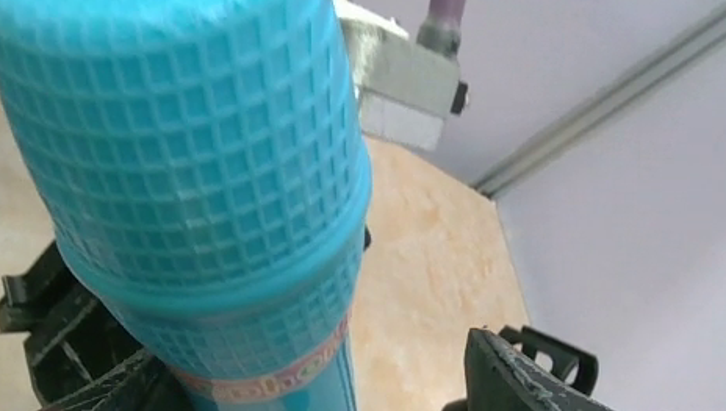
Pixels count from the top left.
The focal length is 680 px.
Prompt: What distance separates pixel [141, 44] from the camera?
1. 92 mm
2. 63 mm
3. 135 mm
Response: 2

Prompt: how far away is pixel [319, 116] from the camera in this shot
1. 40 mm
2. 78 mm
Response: 2

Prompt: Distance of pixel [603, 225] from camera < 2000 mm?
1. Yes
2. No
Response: 1

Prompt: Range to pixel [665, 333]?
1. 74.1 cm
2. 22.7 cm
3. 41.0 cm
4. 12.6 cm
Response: 1

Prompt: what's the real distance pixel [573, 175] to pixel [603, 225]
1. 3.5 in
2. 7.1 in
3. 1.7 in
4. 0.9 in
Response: 1

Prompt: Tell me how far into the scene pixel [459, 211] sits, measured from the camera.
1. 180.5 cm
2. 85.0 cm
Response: 2

